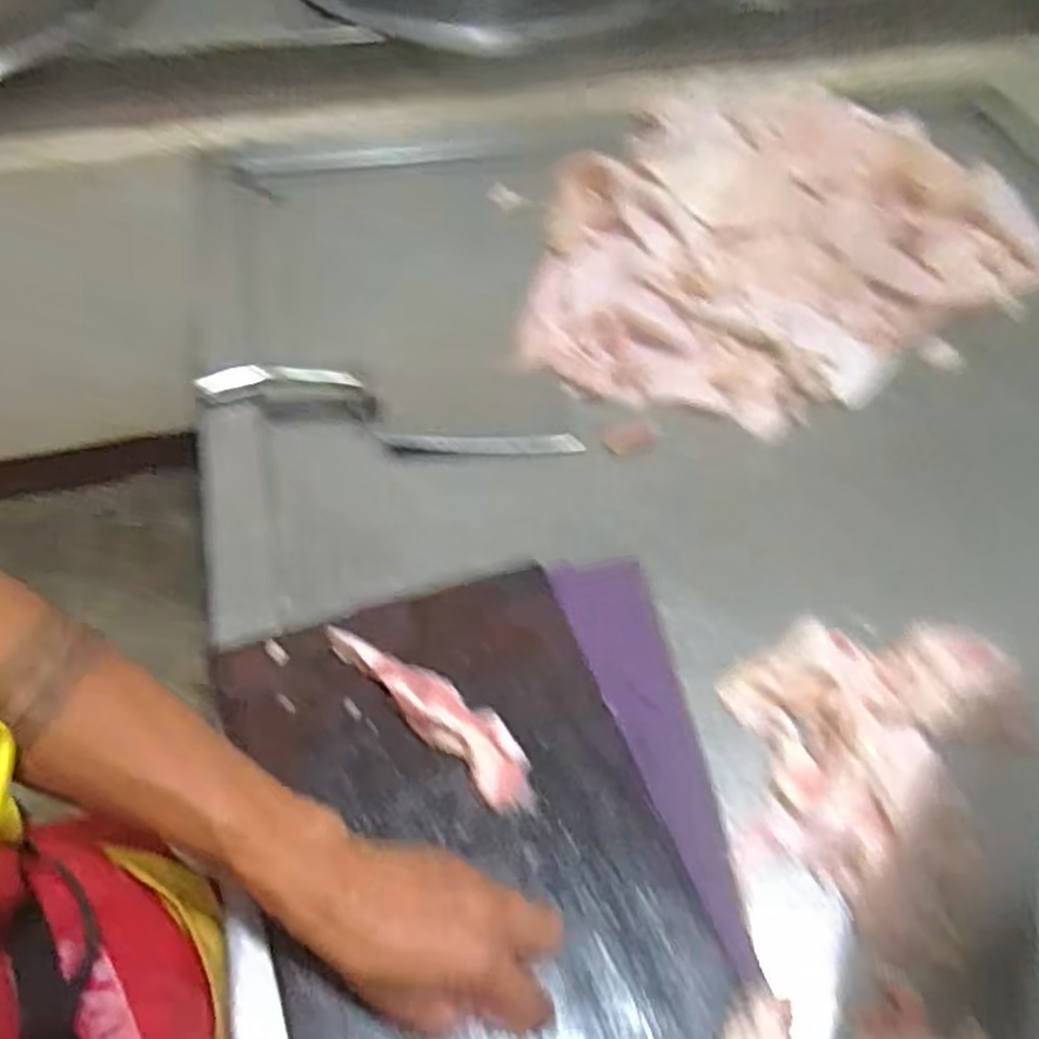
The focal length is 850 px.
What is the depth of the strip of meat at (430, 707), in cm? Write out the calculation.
Edge pixels: (336, 627), (523, 809)
Actual span ≈ 17.7 cm
Apparent span = √((523 - 336)² + (809 - 627)²) = 261 px
Depth = focal length × actual span / apparent span = 850 × 17.7 / 261 = 57.6 cm
